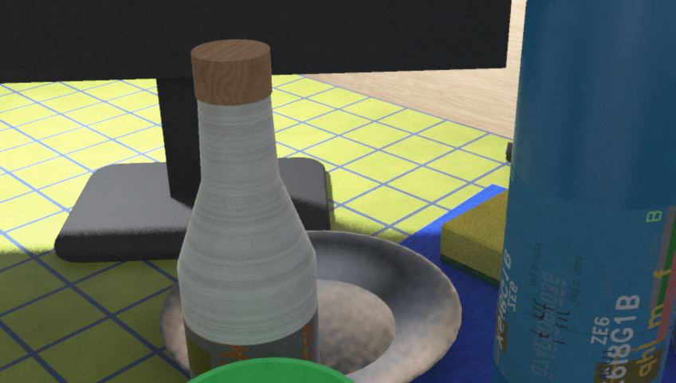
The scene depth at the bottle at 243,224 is 30.6 cm.
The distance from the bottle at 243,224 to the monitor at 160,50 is 34.3 cm.
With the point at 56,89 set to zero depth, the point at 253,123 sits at -68.0 cm.
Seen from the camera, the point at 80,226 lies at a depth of 63.2 cm.
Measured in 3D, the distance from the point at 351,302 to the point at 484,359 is 10.2 cm.
